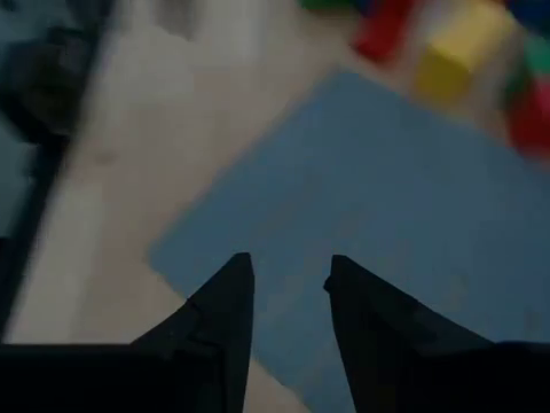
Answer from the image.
Where is the yellow block at (461, 47) vertically relative to where my hand is pointing, in the wrist camera image, in centimetres?
6.9 cm up
lateral offset of the yellow block at (461, 47) from the gripper fingers, in centimetres?
11.8 cm to the right
What's the approach distance from the fingertips to the yellow block at (461, 47), in centimetres?
15.1 cm
